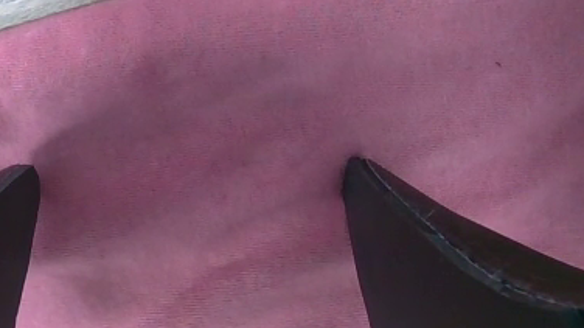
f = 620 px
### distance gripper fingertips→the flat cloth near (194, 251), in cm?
2.0 centimeters

